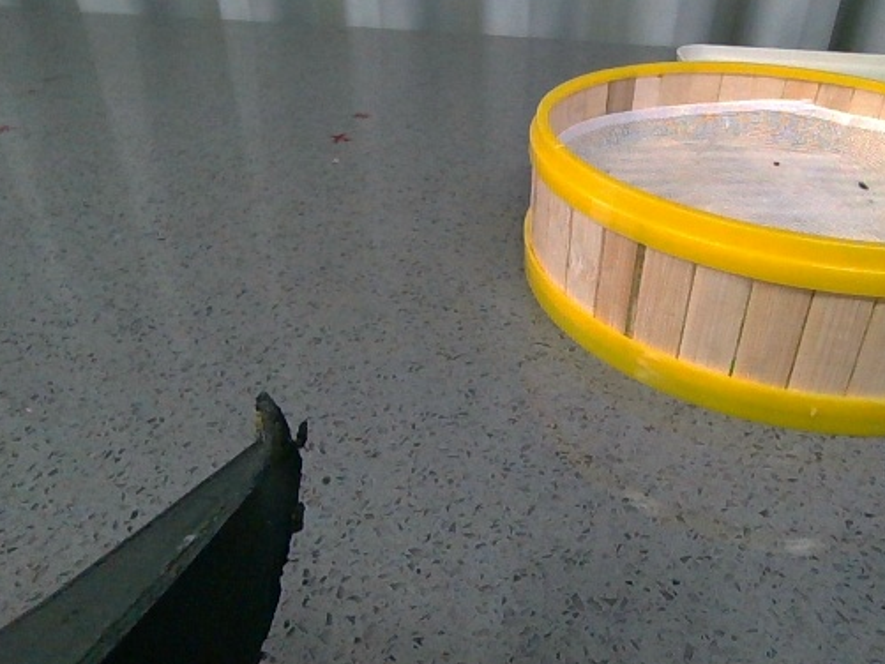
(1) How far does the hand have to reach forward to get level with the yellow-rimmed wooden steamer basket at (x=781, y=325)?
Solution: I'd say 10.0 cm.
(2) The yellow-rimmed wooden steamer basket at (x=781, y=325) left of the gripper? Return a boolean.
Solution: False
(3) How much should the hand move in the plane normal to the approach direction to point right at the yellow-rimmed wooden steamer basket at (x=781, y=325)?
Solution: It's 6.7 cm to the right and 4.4 cm down in the gripper's frame.
